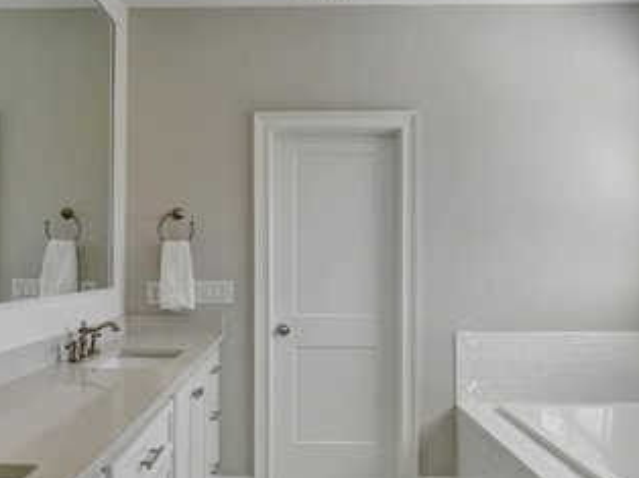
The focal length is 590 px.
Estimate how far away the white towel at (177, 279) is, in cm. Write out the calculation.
Endpoints: (177, 240), (177, 311)
Actual size ≈ 37.0 cm
Size in the image = 311 − 240 = 71 px
Depth = focal length × actual size ÷ size in the image = 590 × 37.0 ÷ 71 = 307.5 cm
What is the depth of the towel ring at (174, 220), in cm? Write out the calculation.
Endpoints: (157, 226), (195, 225)
Actual size ≈ 20.8 cm
Size in the image = √((195 − 157)² + (226 − 225)²) = 38 px
Depth = focal length × actual size ÷ size in the image = 590 × 20.8 ÷ 38 = 322.9 cm
